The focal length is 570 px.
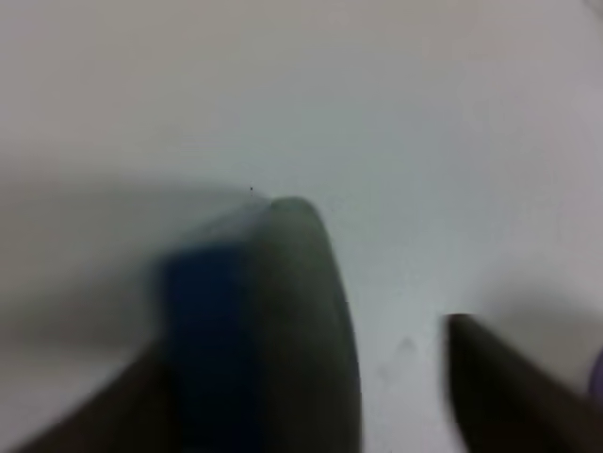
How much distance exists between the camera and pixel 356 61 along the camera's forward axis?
0.690 feet

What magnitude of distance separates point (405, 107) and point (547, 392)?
0.455ft

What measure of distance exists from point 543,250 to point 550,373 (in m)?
0.151

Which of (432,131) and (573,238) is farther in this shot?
(573,238)

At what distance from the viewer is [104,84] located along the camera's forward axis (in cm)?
17.4

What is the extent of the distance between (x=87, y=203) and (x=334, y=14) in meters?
0.108

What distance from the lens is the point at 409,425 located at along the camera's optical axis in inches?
8.52

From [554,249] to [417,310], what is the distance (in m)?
0.075

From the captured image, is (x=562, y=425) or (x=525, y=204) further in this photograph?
(x=525, y=204)

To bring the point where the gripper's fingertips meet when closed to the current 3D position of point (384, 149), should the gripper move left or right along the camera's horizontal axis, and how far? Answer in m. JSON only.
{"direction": "right", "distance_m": 0.026}

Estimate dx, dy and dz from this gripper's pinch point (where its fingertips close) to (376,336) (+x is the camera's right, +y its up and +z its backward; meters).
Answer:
(0.023, -0.012, -0.091)

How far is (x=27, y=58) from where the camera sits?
0.165 metres

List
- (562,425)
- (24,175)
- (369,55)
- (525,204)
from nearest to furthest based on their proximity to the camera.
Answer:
(562,425)
(24,175)
(369,55)
(525,204)

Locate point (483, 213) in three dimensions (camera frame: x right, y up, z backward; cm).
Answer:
(7.3, 0.6, -23.4)

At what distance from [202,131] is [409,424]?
131 mm

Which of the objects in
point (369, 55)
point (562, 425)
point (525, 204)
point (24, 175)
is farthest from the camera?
point (525, 204)

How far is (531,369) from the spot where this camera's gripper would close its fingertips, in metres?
0.041

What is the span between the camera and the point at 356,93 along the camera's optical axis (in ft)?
0.689

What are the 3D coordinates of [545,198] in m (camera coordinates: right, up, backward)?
(0.103, 0.012, -0.248)

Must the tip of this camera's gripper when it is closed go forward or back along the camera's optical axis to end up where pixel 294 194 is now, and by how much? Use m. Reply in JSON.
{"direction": "forward", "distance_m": 0.078}

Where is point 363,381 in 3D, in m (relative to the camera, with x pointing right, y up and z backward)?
(0.021, -0.056, -0.209)

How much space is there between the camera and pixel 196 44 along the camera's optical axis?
18.6 cm

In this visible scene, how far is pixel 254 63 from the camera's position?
19.4 centimetres

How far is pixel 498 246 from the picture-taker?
237 mm

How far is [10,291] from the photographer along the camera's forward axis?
0.532ft

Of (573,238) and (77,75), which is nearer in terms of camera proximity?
(77,75)

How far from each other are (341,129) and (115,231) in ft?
0.282
